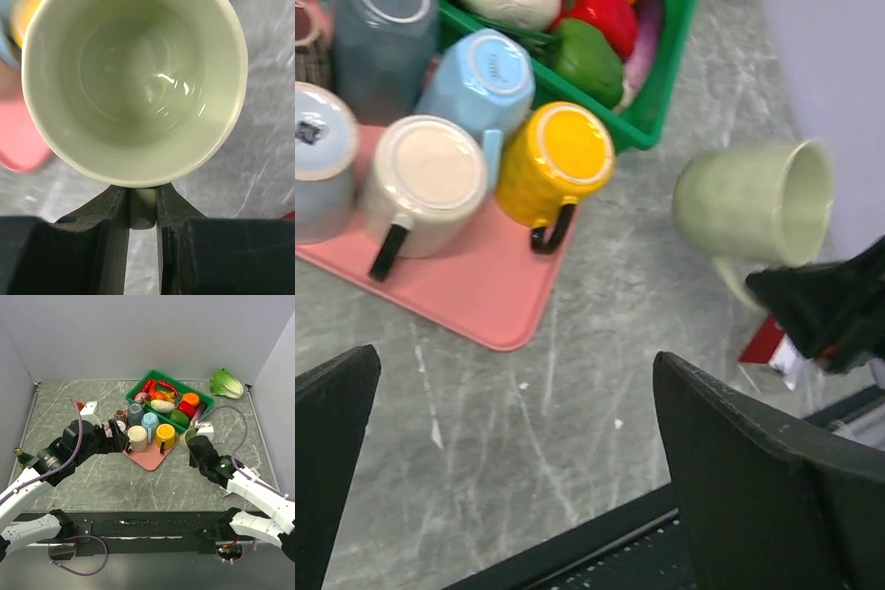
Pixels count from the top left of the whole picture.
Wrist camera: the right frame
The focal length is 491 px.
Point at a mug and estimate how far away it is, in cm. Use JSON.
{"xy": [750, 203], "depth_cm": 32.7}
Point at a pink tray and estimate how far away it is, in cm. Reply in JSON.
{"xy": [473, 280], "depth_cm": 43.4}
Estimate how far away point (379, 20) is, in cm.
32.0
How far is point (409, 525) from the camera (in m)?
0.38
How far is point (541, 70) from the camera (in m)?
0.43
